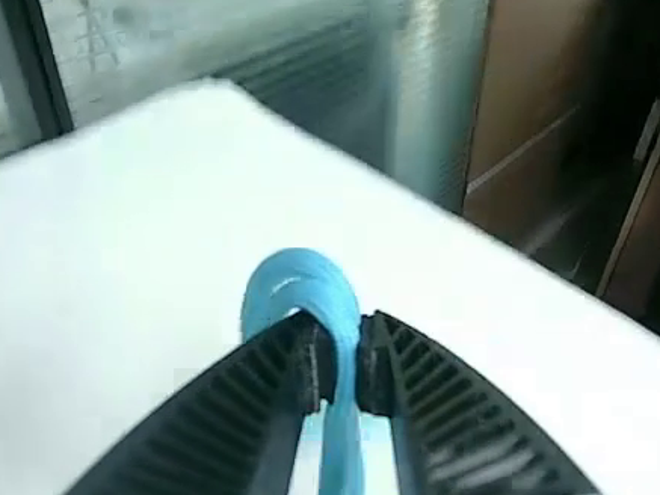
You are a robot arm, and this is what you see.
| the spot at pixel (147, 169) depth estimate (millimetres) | 625 |
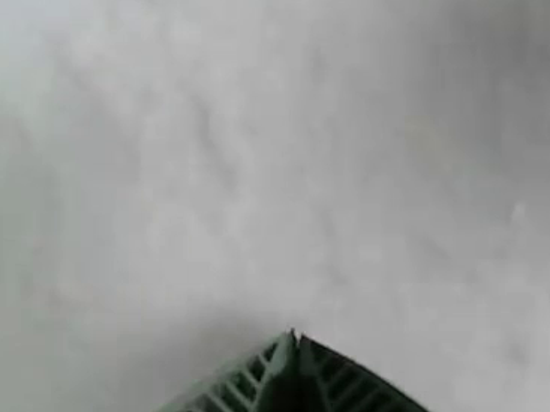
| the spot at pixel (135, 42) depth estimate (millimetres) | 173 |
